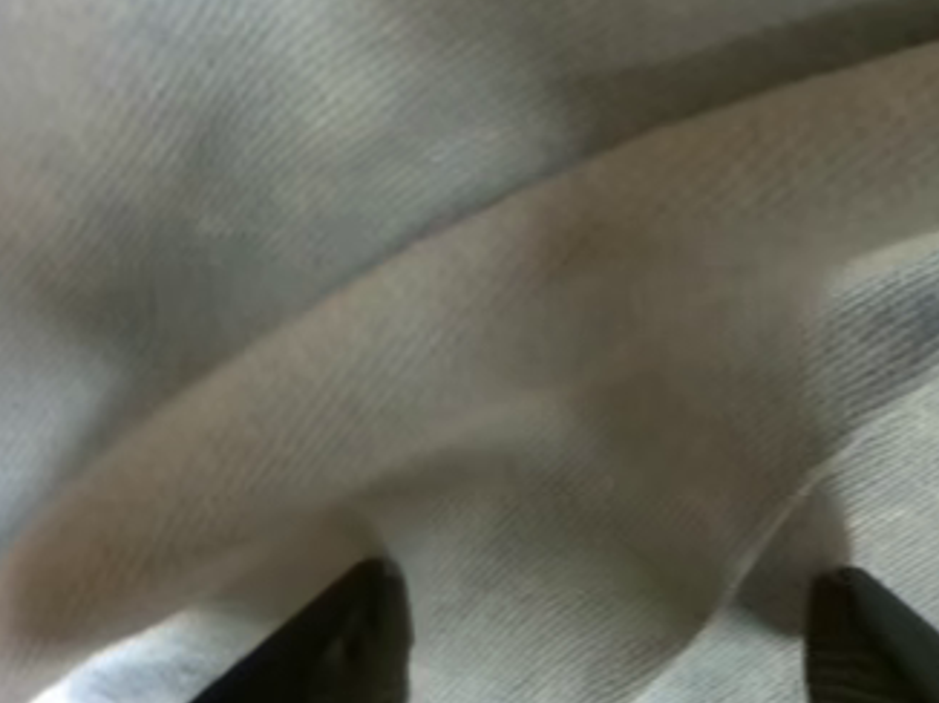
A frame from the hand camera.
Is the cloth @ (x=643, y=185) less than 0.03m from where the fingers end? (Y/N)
N
